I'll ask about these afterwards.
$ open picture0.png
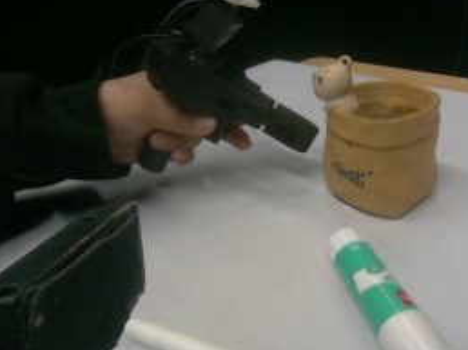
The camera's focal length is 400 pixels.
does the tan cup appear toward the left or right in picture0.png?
right
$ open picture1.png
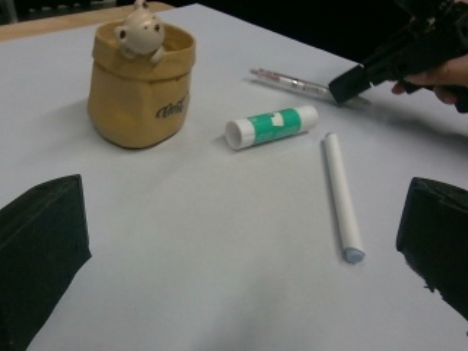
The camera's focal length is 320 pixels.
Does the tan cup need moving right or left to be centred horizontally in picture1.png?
right
